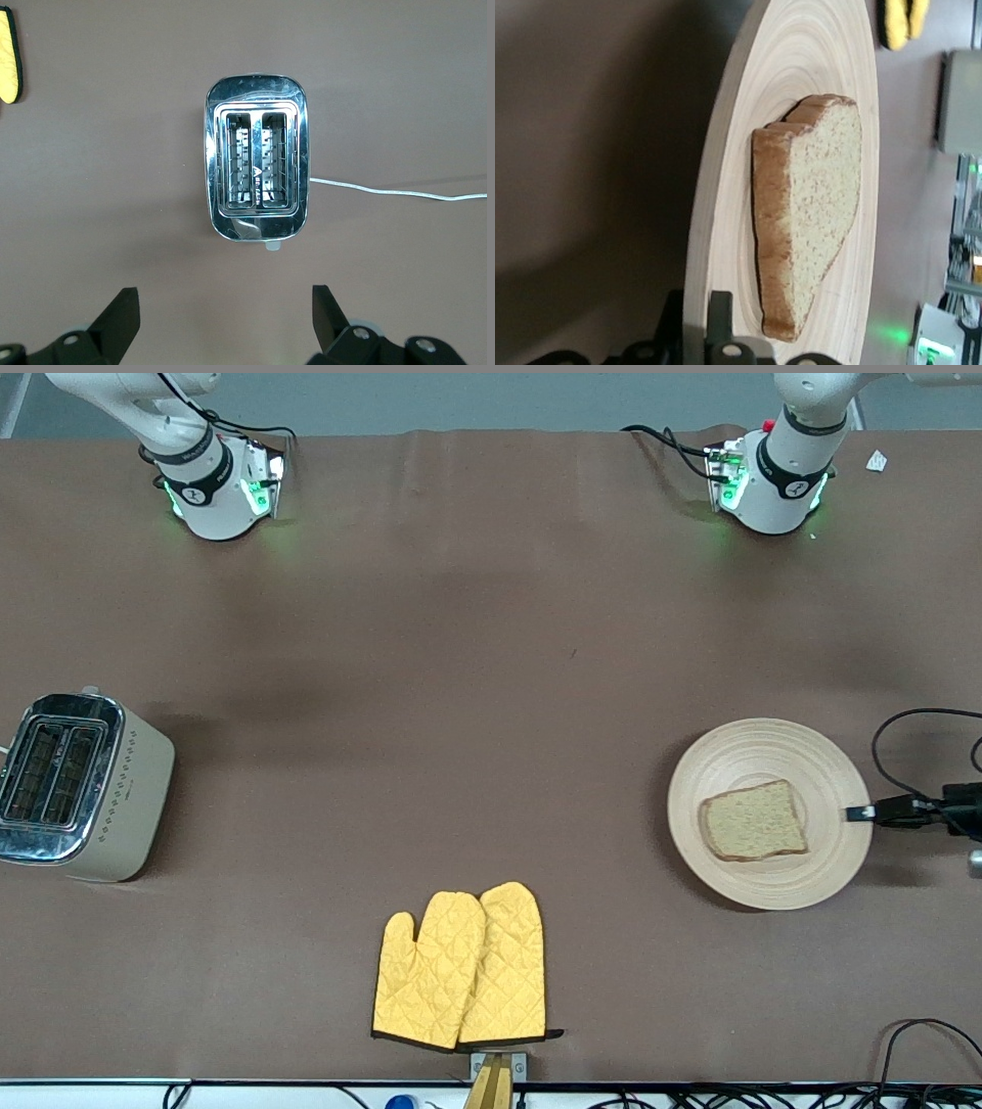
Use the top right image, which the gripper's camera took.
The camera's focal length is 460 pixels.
> Please tell me the depth of the point at [639, 102] as seen from the camera. Use cm.
Roughly 21.2cm.
> What's the distance to the bread at [813, 198] from the camera position? Use cm.
Roughly 21.8cm.
> What is the depth value of the plate at [801, 50]? Use cm.
Roughly 22.3cm.
